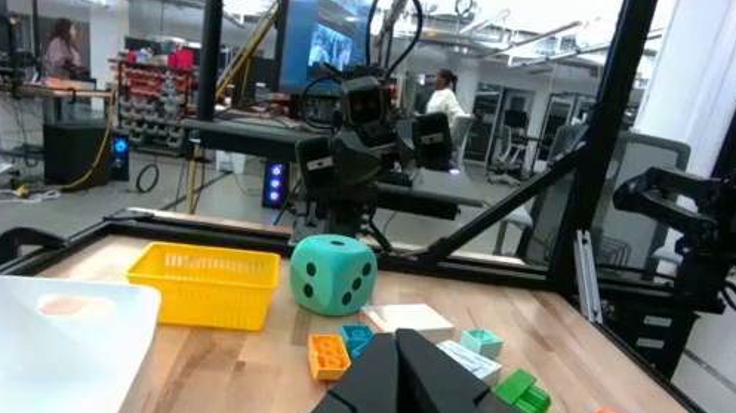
**Is the teal die seen at [335, 274] still farther away than 300 mm along the line the tool tip is pointing? Reply YES or NO.**
YES

**The gripper must shift which way to line up with the teal die seen at [335, 274], left or right?**
Left

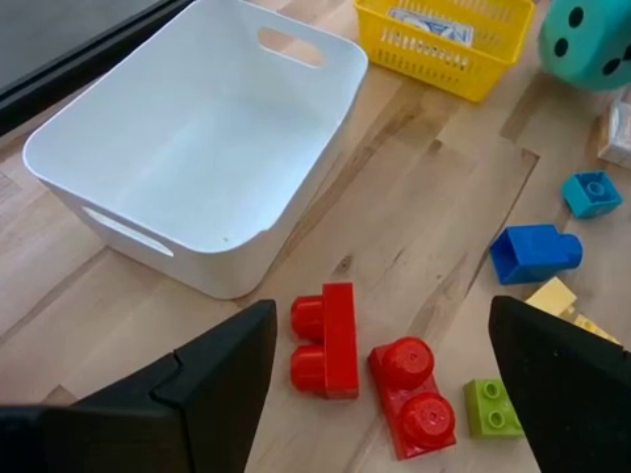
**Is the empty white tray seen at [184, 145] still farther away than 100 mm along the line the tool tip is pointing? Reply YES or NO.**
YES

**The gripper must shift which way to line up with the empty white tray seen at [184, 145], left or right?**
Left

